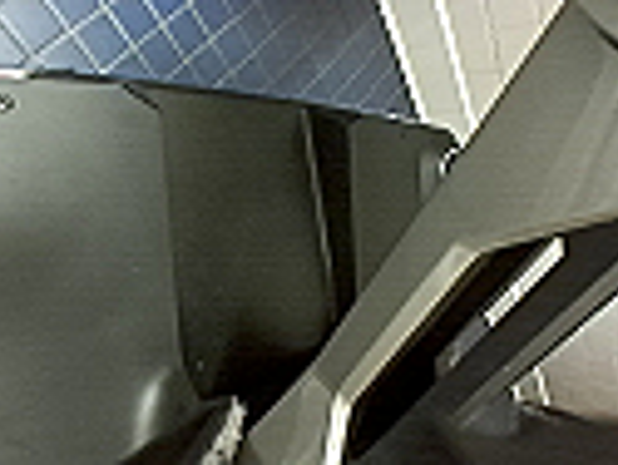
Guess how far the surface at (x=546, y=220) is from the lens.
Estimated at 6.5 inches.
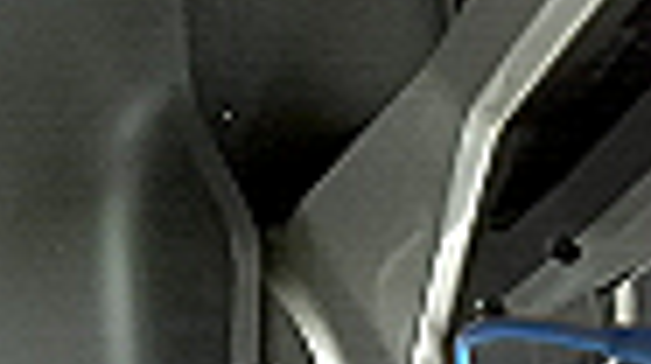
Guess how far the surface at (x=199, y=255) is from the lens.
Estimated at 9.2 inches.
